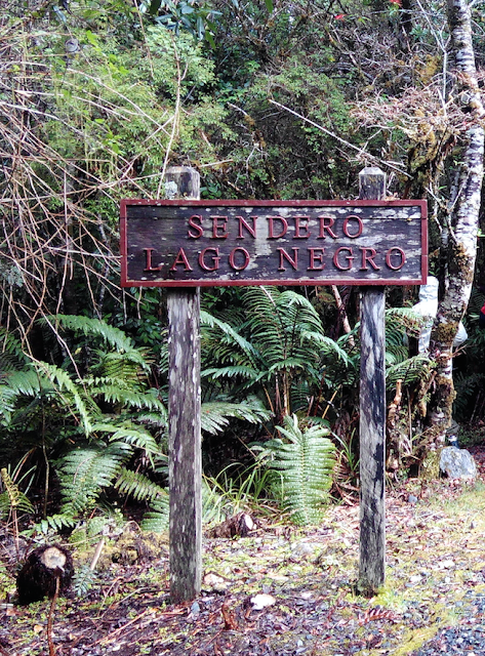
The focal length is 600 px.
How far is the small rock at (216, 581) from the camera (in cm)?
350.9
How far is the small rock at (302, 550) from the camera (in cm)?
400.8
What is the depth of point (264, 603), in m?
3.24
